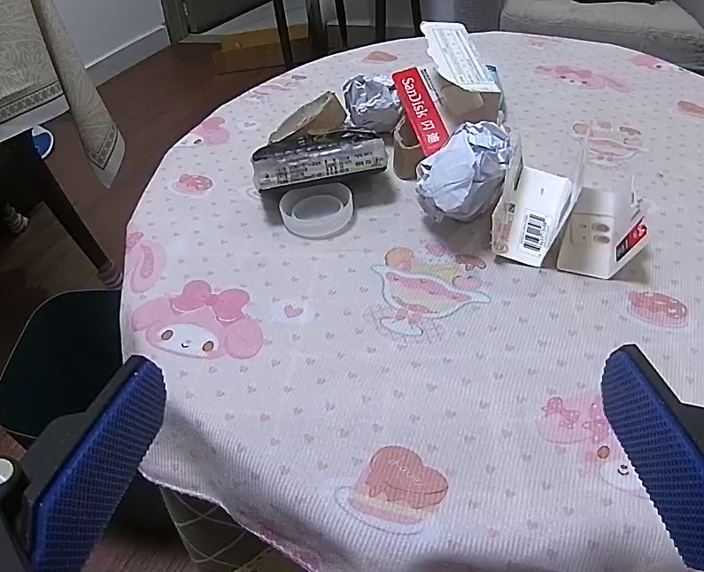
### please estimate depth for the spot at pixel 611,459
17.5 centimeters

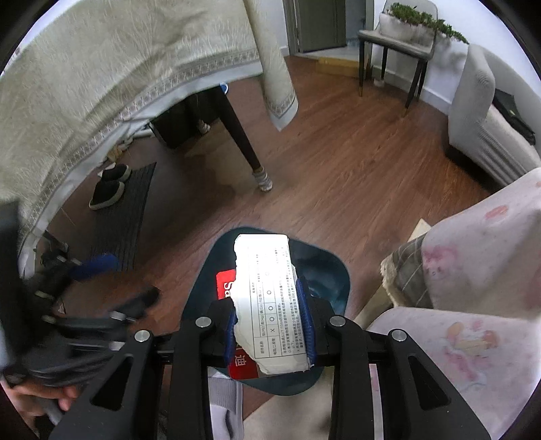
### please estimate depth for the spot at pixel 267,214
67.3 centimeters

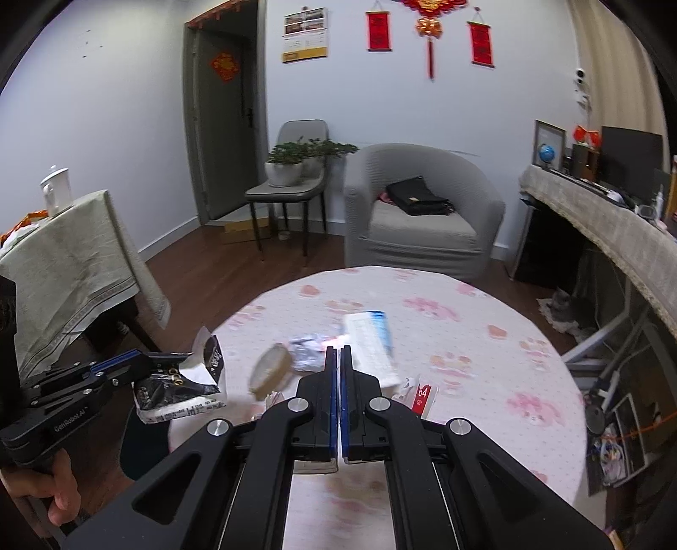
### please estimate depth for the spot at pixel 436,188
127.3 centimeters

